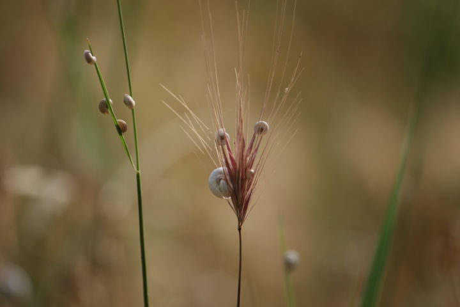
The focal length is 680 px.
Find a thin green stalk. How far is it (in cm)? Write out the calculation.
Location: (112, 109)
Edges: (87, 41), (135, 169)
Span in the image = √((135 - 87)² + (169 - 41)²) = 137 px
Real span ≈ 5.3 cm
Distance from the camera = focal length × real span / span in the image = 680 × 5.3 / 137 = 26.3 cm
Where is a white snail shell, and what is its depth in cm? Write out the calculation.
Location: (218, 183)
Edges: (214, 169), (223, 197)
Span in the image = √((223 - 214)² + (197 - 169)²) = 29 px
Real span ≈ 1.2 cm
Distance from the camera = focal length × real span / span in the image = 680 × 1.2 / 29 = 28.1 cm
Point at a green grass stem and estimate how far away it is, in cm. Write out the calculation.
Location: (388, 222)
Edges: (368, 305), (416, 103)
Span in the image = √((416 - 368)² + (305 - 103)²) = 208 px
Real span ≈ 9.9 cm
Distance from the camera = focal length × real span / span in the image = 680 × 9.9 / 208 = 32.4 cm
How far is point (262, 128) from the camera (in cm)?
28.0
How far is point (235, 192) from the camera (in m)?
0.278
